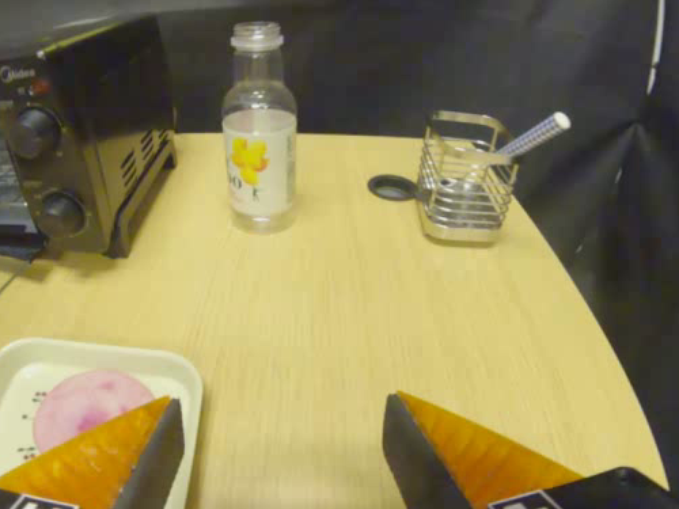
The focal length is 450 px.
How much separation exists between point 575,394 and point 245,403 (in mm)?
225

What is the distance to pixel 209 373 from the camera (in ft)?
0.846

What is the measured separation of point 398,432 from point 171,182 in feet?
1.325

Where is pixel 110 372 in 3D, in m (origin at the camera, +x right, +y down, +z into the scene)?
(-0.135, 0.083, 0.229)

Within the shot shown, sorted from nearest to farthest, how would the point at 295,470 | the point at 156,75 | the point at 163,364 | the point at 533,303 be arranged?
the point at 295,470 < the point at 163,364 < the point at 533,303 < the point at 156,75

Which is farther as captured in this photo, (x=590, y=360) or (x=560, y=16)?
(x=560, y=16)

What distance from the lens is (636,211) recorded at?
0.708 m

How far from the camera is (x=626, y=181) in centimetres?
73.1

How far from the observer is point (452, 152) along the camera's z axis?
0.358 m

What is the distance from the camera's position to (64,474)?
0.085m

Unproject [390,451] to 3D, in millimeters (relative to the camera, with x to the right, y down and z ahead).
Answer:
(20, 79, 141)

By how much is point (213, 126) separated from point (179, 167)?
0.683 feet

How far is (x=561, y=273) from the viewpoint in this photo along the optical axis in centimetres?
37.5

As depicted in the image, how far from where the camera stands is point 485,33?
58.3 centimetres

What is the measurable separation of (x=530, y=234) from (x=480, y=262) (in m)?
0.093

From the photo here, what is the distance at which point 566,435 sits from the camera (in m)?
0.236

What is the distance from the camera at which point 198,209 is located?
0.409m

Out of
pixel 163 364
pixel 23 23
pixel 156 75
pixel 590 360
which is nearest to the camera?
pixel 163 364

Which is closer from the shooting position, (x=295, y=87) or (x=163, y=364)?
(x=163, y=364)

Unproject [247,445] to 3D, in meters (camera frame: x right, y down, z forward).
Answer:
(-0.047, 0.122, 0.219)

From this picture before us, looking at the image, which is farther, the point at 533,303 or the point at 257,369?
the point at 533,303

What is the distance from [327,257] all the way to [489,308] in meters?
0.141

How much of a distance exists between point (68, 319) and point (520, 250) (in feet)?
1.307
